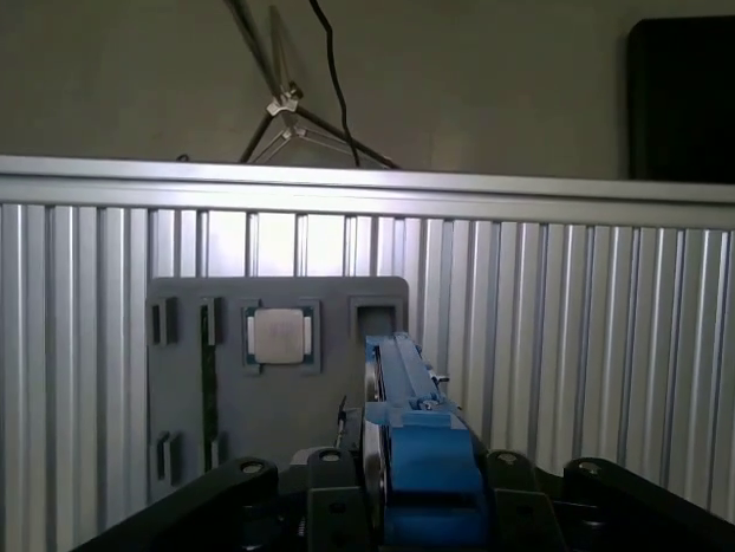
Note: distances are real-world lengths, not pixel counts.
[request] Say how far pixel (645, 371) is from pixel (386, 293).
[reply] 0.237m.
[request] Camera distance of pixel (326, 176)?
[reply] 0.389m.
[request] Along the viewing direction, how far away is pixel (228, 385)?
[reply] 0.370m.
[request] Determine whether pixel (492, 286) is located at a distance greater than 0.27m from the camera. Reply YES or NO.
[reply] YES.
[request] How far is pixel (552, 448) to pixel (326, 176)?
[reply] 0.299m.
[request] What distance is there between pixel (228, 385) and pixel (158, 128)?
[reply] 1.020m.
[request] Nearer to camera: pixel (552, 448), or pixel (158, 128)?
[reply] Pixel (552, 448).
